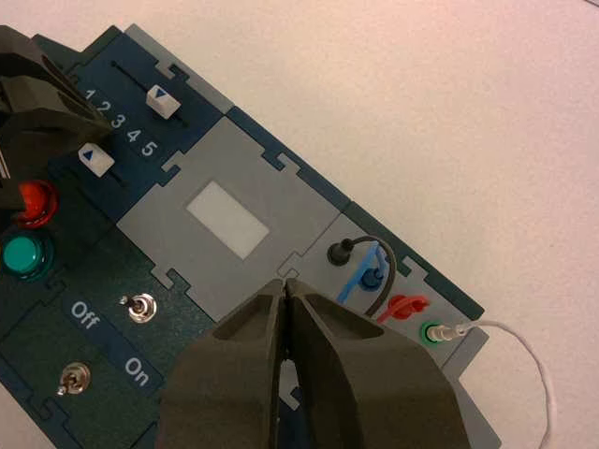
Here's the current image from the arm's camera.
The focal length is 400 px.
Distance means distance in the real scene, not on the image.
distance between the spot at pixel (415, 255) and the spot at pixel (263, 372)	186mm
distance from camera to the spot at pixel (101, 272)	230mm
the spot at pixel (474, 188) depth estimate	348mm
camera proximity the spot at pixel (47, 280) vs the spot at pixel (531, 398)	the spot at pixel (47, 280)
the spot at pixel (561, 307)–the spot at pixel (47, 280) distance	370mm
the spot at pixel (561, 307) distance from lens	328mm
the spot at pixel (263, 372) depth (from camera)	75mm
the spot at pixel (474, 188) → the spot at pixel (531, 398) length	165mm
